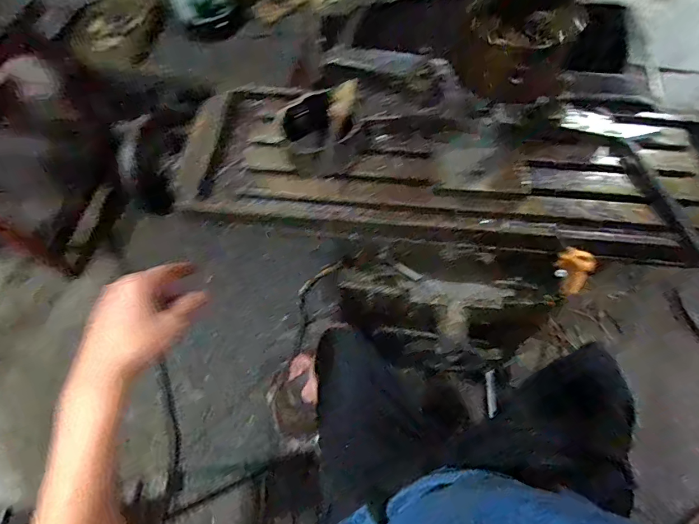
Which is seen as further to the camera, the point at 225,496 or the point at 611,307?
the point at 611,307

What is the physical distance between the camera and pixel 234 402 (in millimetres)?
1341

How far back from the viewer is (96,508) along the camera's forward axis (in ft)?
0.960

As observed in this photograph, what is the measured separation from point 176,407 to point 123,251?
1.983 ft

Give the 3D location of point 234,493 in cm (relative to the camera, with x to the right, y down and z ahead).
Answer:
(-33.1, 67.7, 120.9)

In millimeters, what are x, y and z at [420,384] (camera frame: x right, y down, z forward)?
(121, 207, 677)

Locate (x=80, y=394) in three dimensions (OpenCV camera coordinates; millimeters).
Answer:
(-202, 101, 321)

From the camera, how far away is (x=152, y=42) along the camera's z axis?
54.58 inches

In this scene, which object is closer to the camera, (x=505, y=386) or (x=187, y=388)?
(x=505, y=386)

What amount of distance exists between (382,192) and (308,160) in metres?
0.114

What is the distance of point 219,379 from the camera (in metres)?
1.357

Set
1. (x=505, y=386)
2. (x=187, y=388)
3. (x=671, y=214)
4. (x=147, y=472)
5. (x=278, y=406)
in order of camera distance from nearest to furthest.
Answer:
(x=671, y=214), (x=505, y=386), (x=278, y=406), (x=147, y=472), (x=187, y=388)

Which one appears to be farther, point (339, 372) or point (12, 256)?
point (12, 256)

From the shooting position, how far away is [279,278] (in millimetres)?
1468

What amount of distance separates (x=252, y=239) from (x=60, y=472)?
1205 mm

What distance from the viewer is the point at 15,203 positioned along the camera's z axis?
4.623ft

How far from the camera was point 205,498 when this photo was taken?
46.99 inches

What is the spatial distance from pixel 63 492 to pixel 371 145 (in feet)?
1.687

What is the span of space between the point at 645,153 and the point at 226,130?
0.621 meters

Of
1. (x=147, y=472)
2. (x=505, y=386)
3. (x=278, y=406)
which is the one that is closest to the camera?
(x=505, y=386)

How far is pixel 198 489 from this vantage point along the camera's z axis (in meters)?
1.200

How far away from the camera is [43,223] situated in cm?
147.3

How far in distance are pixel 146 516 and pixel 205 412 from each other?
77.5 centimetres
